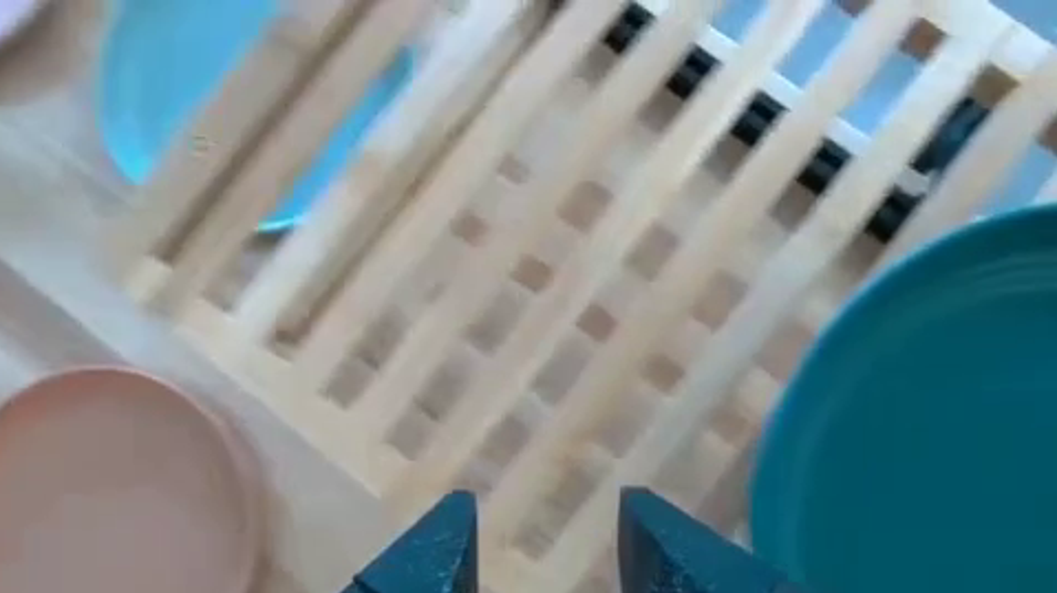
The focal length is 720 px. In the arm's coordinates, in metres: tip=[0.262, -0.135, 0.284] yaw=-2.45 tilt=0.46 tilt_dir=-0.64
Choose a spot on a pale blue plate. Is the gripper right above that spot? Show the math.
Pale blue plate: at (177, 42)
Where the gripper would land: (559, 490)
Offset right in the image ≈ -0.231 m
Offset up in the image ≈ 0.262 m
Image right, in the arm's axes = (cos(yaw), sin(yaw)) = (cos(-2.45), sin(-2.45)) = (-0.770, -0.638)
Image up, in the arm's axes = (-sin(yaw), cos(yaw)) = (0.638, -0.770)
Move = offset right · image right + offset up · image up = -0.231 · (-0.770, -0.638) + 0.262 · (0.638, -0.770) = (0.345, -0.054) m
Target = tip + move = (0.262, -0.135) + (0.345, -0.054) = (0.607, -0.189) m
Length of the move = √(0.345² + (-0.054)²) = 0.349 m
Lined up (within 0.02 m)? 0.349 ≥ 0.02, so no
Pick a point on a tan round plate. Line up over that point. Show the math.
Tan round plate: at (104, 499)
Where the gripper would land: (559, 490)
Offset right in the image ≈ -0.267 m
Offset up in the image ≈ -0.014 m
Image right, in the arm's axes = (cos(yaw), sin(yaw)) = (cos(-2.45), sin(-2.45)) = (-0.770, -0.638)
Image up, in the arm's axes = (-sin(yaw), cos(yaw)) = (0.638, -0.770)
Move = offset right · image right + offset up · image up = -0.267 · (-0.770, -0.638) + (-0.014) · (0.638, -0.770) = (0.197, 0.181) m
Target = tip + move = (0.262, -0.135) + (0.197, 0.181) = (0.459, 0.046) m
Length of the move = √(0.197² + 0.181²) = 0.268 m
Already lined up (within 0.02 m)? 0.268 ≥ 0.02, so no
